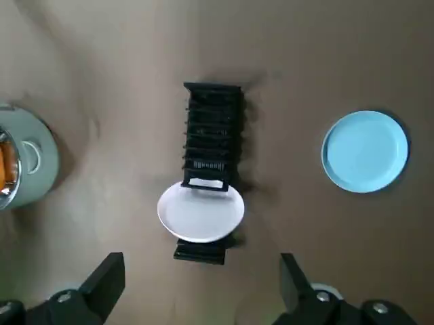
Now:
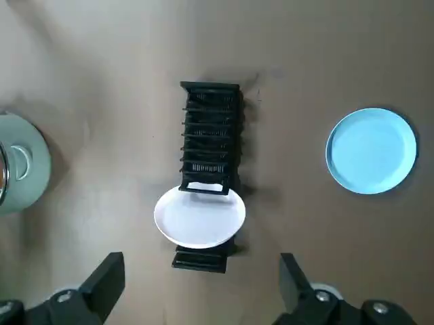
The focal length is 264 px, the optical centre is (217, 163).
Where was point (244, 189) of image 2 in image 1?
[243, 185]
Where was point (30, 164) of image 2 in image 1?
[40, 159]
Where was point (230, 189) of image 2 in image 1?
[229, 186]
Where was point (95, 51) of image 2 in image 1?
[102, 50]
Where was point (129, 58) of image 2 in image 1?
[134, 58]
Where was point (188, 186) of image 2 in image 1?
[190, 182]
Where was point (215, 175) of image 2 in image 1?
[215, 172]
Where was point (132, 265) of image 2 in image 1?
[135, 256]
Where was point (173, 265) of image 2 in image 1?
[175, 257]
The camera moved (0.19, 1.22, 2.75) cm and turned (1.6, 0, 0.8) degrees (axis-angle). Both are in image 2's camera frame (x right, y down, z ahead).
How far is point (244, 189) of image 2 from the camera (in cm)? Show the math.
Match in image 1: (243, 185)
Lens distortion: small
Without the rotation = (243, 185) rotated by (-1.6, 0, -0.8) degrees = (243, 192)
Shift in y = 192 - 189 = 3 px, too small to triangulate
Depth ~ 61.8 cm
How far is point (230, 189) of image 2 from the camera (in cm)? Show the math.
Match in image 1: (229, 186)
Lens distortion: small
Without the rotation = (229, 186) rotated by (-1.6, 0, -0.8) degrees = (229, 193)
Shift in y = 193 - 189 = 4 px, too small to triangulate
Depth ~ 58.3 cm
